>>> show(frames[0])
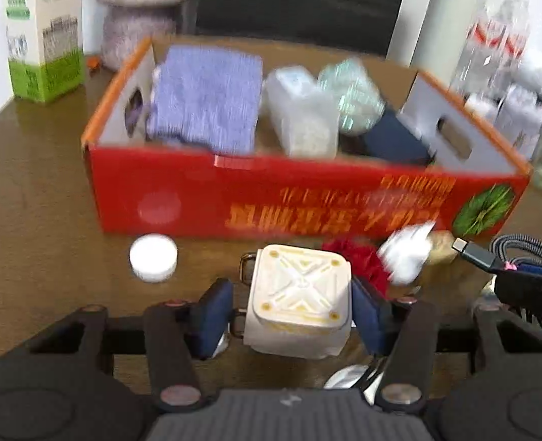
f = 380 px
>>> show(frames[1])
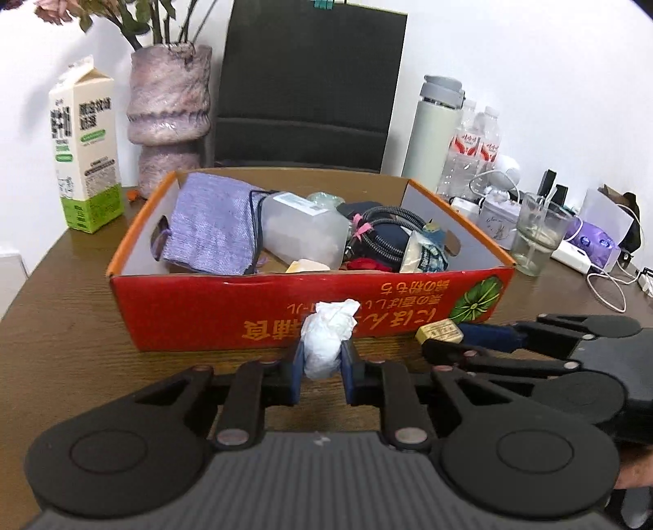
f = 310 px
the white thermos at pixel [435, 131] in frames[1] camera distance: 40.1 cm.
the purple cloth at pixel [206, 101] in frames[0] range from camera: 30.6 cm.
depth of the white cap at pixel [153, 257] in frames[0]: 22.4 cm.
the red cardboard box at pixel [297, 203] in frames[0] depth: 23.5 cm.
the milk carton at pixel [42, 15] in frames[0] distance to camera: 29.7 cm.
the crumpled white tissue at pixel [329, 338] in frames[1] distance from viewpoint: 14.5 cm.
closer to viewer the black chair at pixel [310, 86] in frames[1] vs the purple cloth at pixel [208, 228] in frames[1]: The purple cloth.
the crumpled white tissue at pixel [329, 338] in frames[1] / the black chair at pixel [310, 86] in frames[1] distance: 36.7 cm.
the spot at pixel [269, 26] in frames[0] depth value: 42.3 cm.
